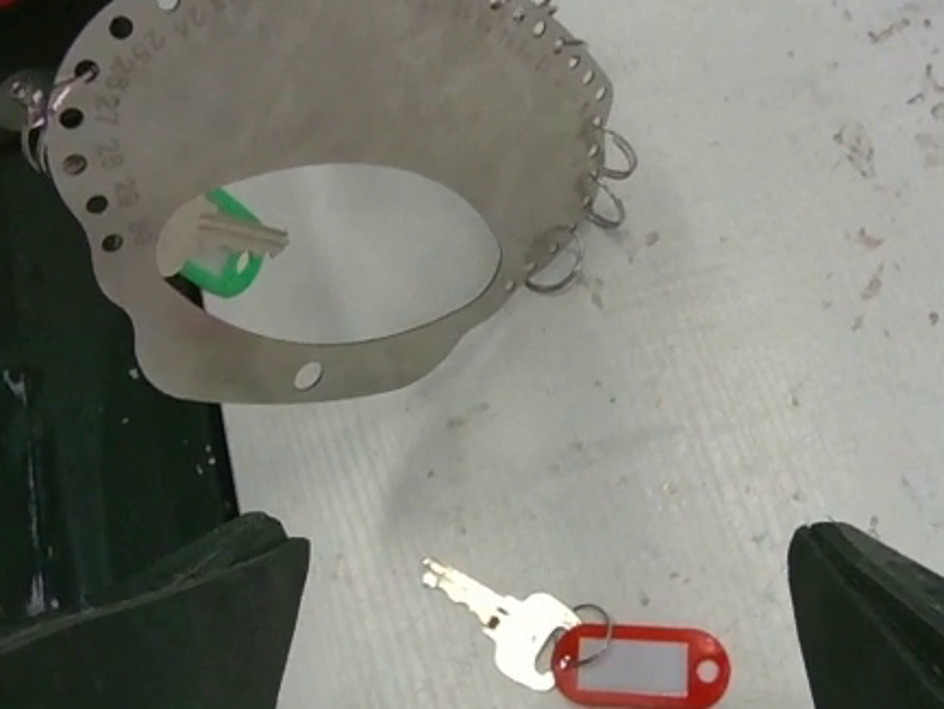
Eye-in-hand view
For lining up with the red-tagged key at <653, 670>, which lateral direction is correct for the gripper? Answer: right
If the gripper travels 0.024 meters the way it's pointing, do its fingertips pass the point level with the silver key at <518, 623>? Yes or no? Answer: no
